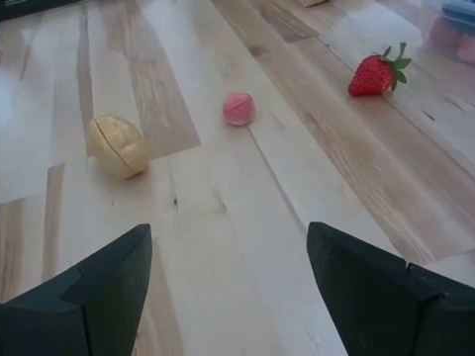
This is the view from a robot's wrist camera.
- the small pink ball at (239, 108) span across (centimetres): 2.7
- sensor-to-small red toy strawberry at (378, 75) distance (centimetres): 26.6
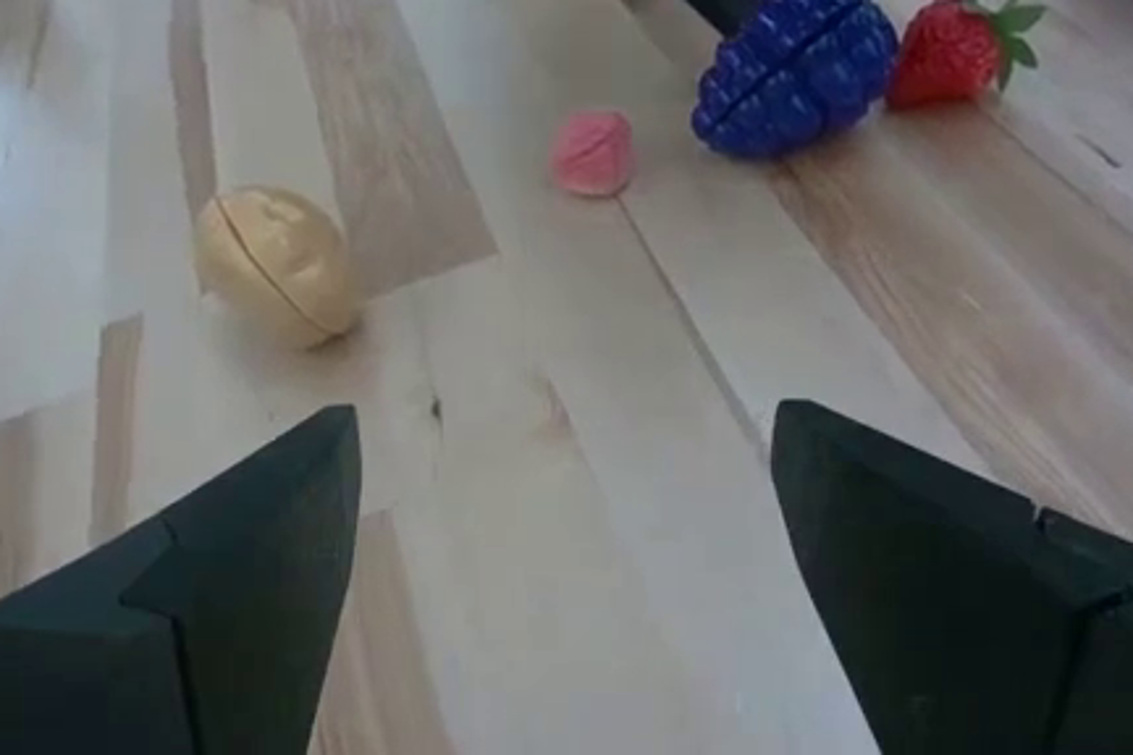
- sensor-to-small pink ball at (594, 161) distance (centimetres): 27.5
